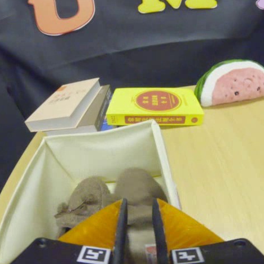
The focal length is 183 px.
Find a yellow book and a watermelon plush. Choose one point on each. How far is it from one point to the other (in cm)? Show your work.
Yellow book: at (155, 106), depth ~ 49.7 cm
Watermelon plush: at (236, 82), depth ~ 50.2 cm
Offset in the image plane ~ 26.7 cm
Depth offset = 50.2 - 49.7 = 0.5 cm
Straight-line distance = sqrt(offset in the image plane**2 + depth offset**2) = sqrt(26.7**2 + 0.5**2) = 26.7 cm
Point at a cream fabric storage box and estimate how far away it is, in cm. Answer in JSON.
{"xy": [35, 187], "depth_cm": 21.6}
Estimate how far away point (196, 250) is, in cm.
6.2
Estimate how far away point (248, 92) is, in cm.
51.1
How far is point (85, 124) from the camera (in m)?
0.467
